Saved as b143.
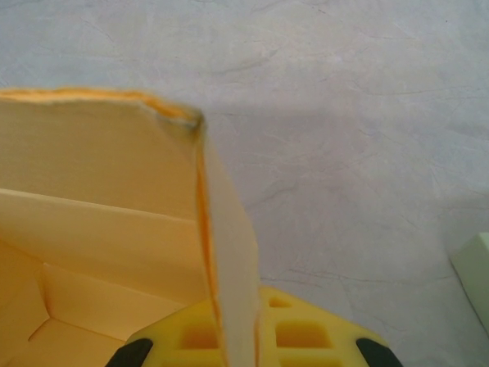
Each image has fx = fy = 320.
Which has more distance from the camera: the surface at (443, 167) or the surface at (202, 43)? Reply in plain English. The surface at (202, 43) is the more distant one.
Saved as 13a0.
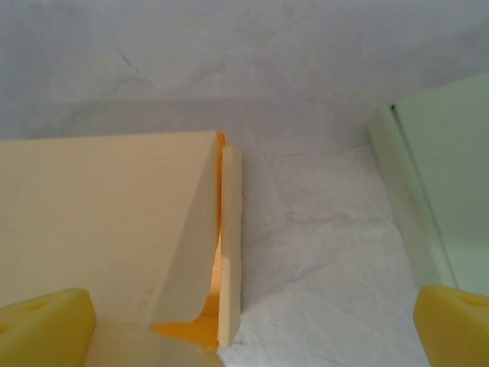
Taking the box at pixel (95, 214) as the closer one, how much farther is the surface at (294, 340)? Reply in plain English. The gap is 5.1cm.
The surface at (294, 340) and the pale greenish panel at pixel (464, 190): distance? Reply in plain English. They're about 12.4cm apart.
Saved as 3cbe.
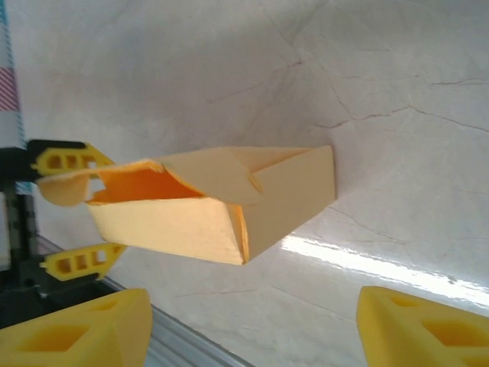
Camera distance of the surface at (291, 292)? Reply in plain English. I'd say 27.1cm.
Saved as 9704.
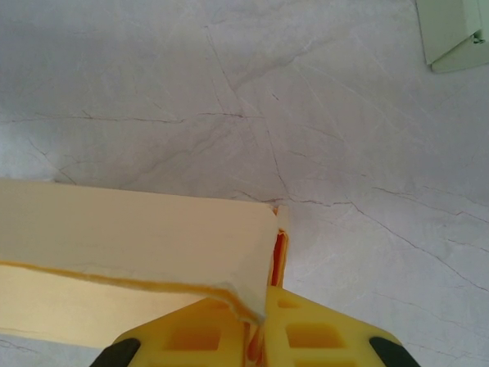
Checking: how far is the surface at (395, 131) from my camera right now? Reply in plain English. Roughly 18.3cm.
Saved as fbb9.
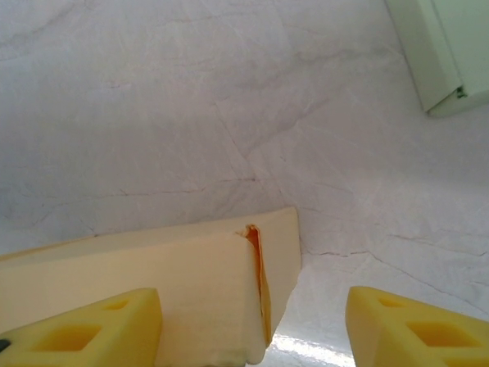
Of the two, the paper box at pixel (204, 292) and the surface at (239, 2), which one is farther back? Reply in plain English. I'd go with the surface at (239, 2).
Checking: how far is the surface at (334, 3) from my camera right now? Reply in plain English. 19.8cm, roughly.
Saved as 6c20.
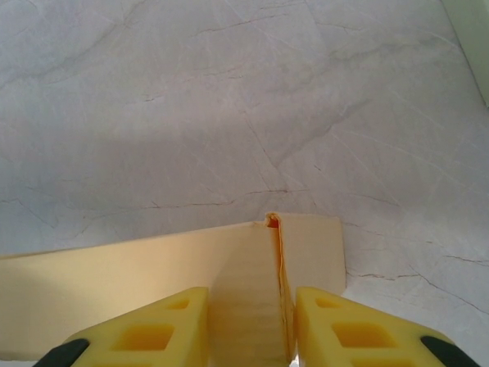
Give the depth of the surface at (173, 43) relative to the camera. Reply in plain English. 23.5cm from the camera.
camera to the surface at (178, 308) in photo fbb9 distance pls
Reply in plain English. 9.7cm.
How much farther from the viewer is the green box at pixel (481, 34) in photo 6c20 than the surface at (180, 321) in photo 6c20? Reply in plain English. I'd say 6.2cm.
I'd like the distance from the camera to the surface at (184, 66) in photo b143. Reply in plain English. Roughly 30.1cm.
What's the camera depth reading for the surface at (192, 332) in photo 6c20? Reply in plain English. Somewhere near 6.7cm.
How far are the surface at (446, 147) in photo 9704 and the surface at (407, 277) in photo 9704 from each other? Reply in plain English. Estimated: 7.8cm.
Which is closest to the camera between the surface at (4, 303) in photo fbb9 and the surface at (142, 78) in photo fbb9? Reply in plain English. The surface at (4, 303) in photo fbb9 is closer.
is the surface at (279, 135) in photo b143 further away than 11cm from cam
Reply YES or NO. YES
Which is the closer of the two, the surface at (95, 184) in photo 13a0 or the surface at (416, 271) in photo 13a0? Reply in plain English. The nearer one is the surface at (95, 184) in photo 13a0.
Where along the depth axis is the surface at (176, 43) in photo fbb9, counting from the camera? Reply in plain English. About 22.6cm from the camera.
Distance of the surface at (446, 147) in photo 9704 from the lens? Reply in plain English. About 18.0cm from the camera.
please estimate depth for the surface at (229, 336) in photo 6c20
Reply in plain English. About 9.0cm from the camera.
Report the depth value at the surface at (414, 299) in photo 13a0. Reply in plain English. The depth is 18.0cm.
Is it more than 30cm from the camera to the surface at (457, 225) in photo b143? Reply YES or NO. NO
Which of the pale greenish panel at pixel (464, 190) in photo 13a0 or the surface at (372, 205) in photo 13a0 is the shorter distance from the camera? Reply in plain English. The pale greenish panel at pixel (464, 190) in photo 13a0 sits closer.
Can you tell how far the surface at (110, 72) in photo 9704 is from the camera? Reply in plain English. Estimated at 20.1cm.
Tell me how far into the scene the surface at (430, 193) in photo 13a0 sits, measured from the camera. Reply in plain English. Its depth is about 14.3cm.
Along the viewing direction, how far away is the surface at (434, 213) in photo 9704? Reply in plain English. 18.2cm from the camera.
